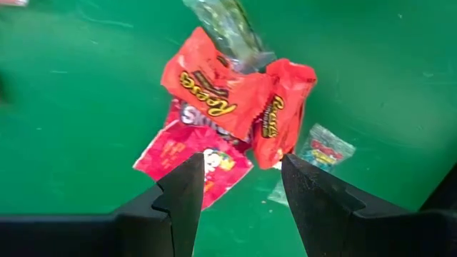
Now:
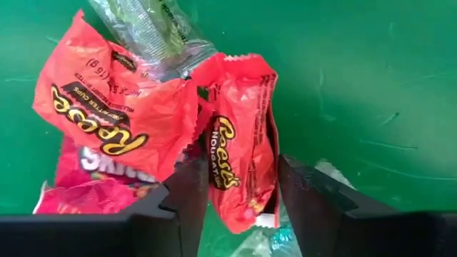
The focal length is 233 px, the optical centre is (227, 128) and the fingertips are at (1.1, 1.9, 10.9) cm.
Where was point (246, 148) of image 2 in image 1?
[289, 116]
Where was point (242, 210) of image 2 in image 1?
[272, 153]
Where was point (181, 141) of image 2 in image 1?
[254, 110]
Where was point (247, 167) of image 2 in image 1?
[285, 127]
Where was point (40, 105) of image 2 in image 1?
[168, 82]
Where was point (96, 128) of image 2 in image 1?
[206, 98]
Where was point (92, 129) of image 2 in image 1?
[204, 99]
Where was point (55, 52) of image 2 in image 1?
[182, 51]
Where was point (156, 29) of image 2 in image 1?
[244, 42]
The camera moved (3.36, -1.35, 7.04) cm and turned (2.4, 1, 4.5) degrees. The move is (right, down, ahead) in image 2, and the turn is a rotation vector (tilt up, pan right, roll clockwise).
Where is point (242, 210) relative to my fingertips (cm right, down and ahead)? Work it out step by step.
In image 1: (272, 153)
Lens distortion: small
With the camera's turn undone = (272, 153) rotated by (-2.4, -1, -4.5) degrees = (270, 159)
Disparity in y = 159 − 210 = -51 px
Pixels from centre = 159 − 128 = 31 px
Depth = (focal length × move down − pixels from centre × move ahead) / disparity = (233 × (-1.35) − 31 × 7.04) / (-51) = (-314.55 − 218.24) / (-51) = -532.79 / (-51) = 10.4 cm
Right of the camera = (x − centre x) × depth / focal length = (242 − 227) × 10.4 / 233 = 0.7 cm
Down from the camera = (y − centre y) × depth / focal length = (210 − 128) × 10.4 / 233 = 3.7 cm
Offset = (right, down, depth) − fingertips = (0.7, 3.7, 10.4) − (1.1, 1.9, 10.9) = (-0.4, 1.8, -0.5) cm
Between the fingers? maybe
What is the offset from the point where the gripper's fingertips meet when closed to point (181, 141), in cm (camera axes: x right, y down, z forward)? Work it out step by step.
In image 1: (254, 110)
Lens distortion: small
With the camera's turn undone = (254, 110) rotated by (-2.4, -1, -4.5) degrees = (249, 118)
Disparity in x = 249 − 181 = 68 px
Pixels from centre = 249 − 227 = 22 px
Depth = (focal length × move right − pixels from centre × move ahead) / disparity = (233 × 3.36 − 22 × 7.04) / 68 = (782.88 − 154.88) / 68 = 628 / 68 = 9.2 cm
Right of the camera = (x − centre x) × depth / focal length = (181 − 227) × 9.2 / 233 = -1.8 cm
Down from the camera = (y − centre y) × depth / focal length = (141 − 128) × 9.2 / 233 = 0.5 cm
Offset = (right, down, depth) − fingertips = (-1.8, 0.5, 9.2) − (1.1, 1.9, 10.9) = (-2.9, -1.4, -1.7) cm
Between the fingers? no
